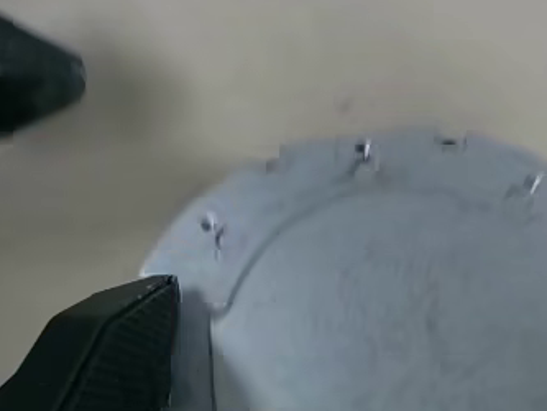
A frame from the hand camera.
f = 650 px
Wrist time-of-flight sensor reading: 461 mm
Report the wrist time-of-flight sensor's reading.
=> 461 mm
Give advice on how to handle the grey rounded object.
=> Grip it firmly by its edge and keep it level, taking care not to bend the small tabs on its rim.
Say the depth of the spot at column 445, row 318. A rough figure will do.
=> 92mm
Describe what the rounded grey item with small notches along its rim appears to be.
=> It looks like a flat, round metal cover or plate.
What's the distance to the spot at column 181, row 344 from the camera position? A rough figure will do.
=> 98mm
need distance the spot at column 445, row 318 to the lid located at column 421, row 372
A rough figure will do.
=> 9mm
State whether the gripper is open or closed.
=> Open
Need depth of the lid located at column 421, row 372 from the camera. A rough figure will do.
=> 89mm
